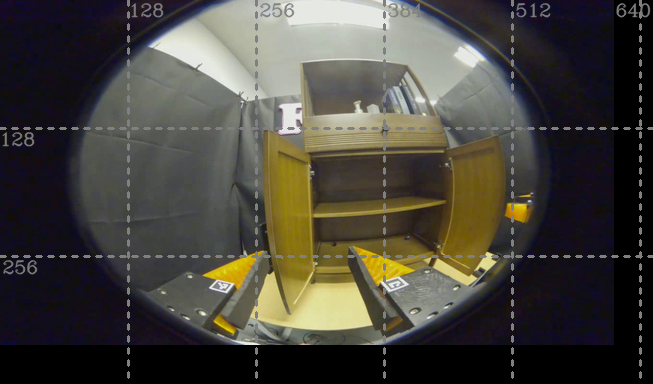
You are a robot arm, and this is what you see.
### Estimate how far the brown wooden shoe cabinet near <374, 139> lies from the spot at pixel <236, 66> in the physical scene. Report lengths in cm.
244.1

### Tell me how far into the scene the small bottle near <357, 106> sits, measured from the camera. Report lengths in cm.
77.6

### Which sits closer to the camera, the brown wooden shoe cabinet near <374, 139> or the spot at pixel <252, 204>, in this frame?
brown wooden shoe cabinet near <374, 139>

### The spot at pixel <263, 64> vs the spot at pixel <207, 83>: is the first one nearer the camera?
No.

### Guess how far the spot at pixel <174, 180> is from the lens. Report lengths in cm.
58.8

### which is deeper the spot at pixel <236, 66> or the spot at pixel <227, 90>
spot at pixel <236, 66>

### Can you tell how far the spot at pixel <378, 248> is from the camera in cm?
67.7

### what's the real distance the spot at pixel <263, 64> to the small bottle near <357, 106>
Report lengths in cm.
219.9

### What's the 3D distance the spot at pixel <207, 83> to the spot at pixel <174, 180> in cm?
86.9

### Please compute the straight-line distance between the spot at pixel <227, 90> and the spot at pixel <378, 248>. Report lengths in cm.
173.9

